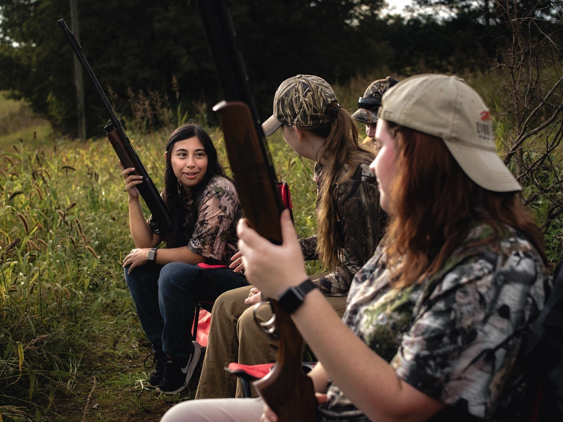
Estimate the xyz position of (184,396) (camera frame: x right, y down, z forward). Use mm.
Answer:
(-586, 1117, 3185)

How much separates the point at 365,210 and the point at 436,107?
1.10 m

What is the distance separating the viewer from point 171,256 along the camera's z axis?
3.24m

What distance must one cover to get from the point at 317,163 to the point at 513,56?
193 centimetres

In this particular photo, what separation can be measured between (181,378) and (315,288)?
6.94ft

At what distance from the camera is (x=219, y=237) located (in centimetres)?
320

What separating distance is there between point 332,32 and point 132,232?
2014 centimetres

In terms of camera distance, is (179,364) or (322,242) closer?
(322,242)

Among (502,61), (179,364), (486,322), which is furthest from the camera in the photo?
(502,61)

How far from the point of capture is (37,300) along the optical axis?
3381 millimetres

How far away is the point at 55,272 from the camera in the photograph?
3778mm

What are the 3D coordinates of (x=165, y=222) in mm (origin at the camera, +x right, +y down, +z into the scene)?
(-757, 76, 3441)

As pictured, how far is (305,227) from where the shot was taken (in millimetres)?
4617

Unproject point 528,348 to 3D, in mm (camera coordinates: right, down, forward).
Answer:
(551, 307, 1191)

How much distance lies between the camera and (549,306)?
120cm

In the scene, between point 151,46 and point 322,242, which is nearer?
point 322,242

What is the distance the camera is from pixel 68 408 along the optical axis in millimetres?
3043

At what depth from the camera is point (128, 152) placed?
3.46 m

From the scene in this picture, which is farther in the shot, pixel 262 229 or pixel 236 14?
pixel 236 14

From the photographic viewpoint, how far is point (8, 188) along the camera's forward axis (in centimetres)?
511

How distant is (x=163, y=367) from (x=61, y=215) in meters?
1.53

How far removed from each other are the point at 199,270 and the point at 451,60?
16086mm

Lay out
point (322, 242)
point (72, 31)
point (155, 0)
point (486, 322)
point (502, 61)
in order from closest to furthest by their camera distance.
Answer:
point (486, 322), point (322, 242), point (502, 61), point (72, 31), point (155, 0)
